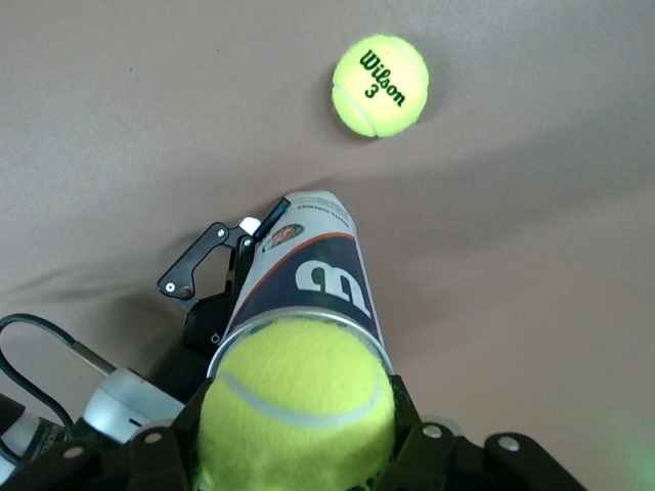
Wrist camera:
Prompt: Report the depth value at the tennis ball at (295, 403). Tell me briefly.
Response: The tennis ball at (295, 403) is at a depth of 112mm.

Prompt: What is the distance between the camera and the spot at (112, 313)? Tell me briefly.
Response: Along the camera's viewing axis, the spot at (112, 313) is 380mm out.

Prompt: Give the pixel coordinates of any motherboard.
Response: No motherboard in view, so I can't say.

